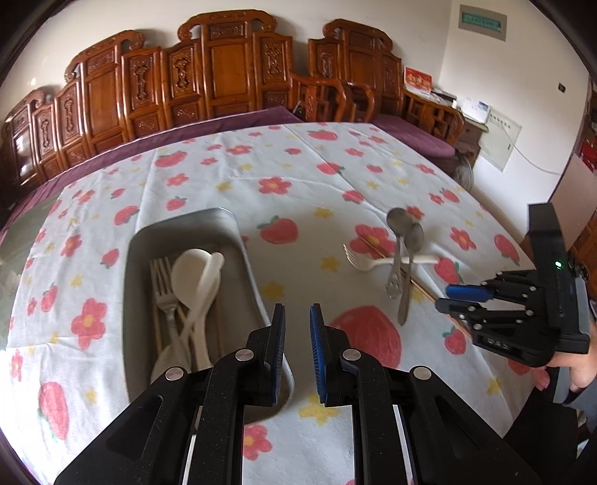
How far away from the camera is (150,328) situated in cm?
18.5

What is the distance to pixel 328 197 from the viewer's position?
13.85 inches

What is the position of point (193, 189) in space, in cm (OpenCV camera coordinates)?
(-17.7, -10.9, 35.0)

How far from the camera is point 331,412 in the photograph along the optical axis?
0.522ft

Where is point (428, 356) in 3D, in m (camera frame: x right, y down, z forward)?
(0.135, 0.107, 0.192)

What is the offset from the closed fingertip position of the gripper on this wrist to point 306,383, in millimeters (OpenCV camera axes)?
(7, 77, 46)

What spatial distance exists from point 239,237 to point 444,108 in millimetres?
1438

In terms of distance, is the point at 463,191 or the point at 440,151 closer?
the point at 463,191

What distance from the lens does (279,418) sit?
15.4cm

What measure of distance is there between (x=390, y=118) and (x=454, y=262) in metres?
1.249

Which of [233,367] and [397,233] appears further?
[397,233]

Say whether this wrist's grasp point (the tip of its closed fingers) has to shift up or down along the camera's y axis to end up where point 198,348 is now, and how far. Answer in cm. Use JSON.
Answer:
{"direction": "down", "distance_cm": 4.5}

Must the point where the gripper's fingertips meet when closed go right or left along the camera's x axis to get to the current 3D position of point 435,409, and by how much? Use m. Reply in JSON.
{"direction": "right", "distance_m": 0.041}

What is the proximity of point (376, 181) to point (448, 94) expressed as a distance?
5.690ft

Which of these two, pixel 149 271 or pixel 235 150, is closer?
pixel 149 271

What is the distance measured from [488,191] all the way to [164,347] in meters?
2.041

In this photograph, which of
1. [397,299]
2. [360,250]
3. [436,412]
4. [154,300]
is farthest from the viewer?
[360,250]

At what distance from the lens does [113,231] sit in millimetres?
277

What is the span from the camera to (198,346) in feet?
0.556

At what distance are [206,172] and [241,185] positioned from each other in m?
0.092

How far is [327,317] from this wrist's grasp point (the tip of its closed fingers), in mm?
98

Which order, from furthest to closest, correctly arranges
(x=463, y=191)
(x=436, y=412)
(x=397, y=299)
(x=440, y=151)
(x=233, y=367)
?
(x=440, y=151) → (x=463, y=191) → (x=397, y=299) → (x=233, y=367) → (x=436, y=412)

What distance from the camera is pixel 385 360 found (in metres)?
0.191

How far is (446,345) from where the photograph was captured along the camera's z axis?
0.200 meters

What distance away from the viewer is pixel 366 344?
20.2 cm

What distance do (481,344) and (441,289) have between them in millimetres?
127

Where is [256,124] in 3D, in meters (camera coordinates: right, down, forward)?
(-0.178, -0.556, 0.867)
